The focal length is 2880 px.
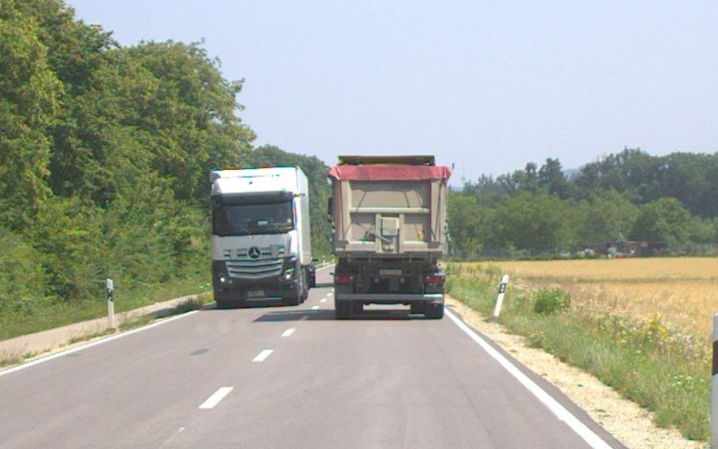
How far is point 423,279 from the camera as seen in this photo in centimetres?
6322

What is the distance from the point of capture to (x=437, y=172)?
62.9 meters

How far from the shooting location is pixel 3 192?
69.1 m

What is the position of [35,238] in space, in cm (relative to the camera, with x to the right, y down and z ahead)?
(-834, 36, 7449)

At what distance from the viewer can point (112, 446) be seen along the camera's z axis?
22.3m

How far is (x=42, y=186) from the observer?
77.3 meters

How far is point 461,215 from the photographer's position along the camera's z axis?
6238 cm

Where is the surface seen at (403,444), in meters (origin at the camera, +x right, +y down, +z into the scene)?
(0.34, 1.69, 22.21)

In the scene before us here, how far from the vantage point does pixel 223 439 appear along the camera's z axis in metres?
22.8

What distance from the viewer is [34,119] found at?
251ft

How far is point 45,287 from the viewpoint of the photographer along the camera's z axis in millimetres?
77480
